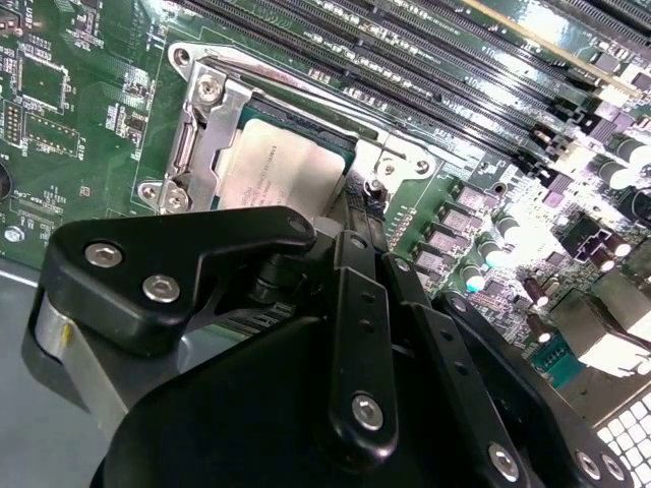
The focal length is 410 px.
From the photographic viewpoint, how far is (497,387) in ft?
0.323

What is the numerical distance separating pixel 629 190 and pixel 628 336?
57 millimetres

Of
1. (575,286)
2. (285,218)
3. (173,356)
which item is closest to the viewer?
(173,356)

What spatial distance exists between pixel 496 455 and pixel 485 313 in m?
0.132

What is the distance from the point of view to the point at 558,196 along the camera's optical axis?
0.156 meters

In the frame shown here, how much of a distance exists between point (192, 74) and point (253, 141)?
1.17 inches

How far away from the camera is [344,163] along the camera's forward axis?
14.6cm

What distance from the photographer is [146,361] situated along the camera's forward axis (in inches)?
2.77

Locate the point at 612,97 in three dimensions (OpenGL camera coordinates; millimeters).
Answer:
(85, 43, -117)

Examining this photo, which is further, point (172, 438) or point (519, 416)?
point (519, 416)

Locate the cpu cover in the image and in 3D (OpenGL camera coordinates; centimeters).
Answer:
(206,131), at (-4.2, 3.9, -14.3)

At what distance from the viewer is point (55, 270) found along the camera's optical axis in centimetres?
6.8

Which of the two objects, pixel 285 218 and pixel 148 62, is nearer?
pixel 285 218

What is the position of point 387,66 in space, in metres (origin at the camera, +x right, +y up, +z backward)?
(0.021, 0.058, -0.134)

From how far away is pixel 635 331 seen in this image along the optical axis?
154 millimetres

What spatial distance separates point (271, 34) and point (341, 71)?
0.026 metres

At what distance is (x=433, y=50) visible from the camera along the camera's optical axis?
0.131 meters

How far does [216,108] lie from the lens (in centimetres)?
13.9
